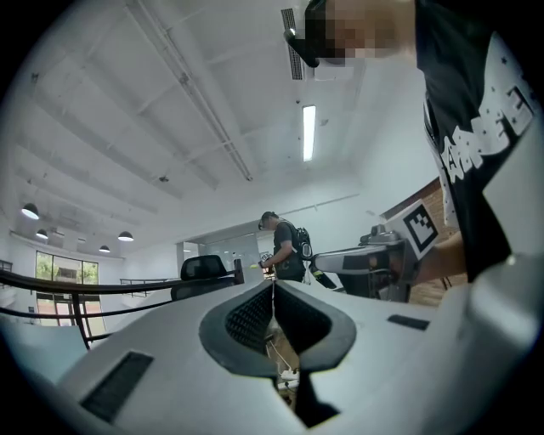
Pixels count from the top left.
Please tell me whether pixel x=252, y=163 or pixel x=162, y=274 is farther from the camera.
Pixel x=162, y=274.

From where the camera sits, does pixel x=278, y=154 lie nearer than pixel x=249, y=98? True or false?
False.

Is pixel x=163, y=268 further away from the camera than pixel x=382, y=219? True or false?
True.

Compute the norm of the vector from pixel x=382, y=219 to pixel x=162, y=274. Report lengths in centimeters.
698 centimeters.

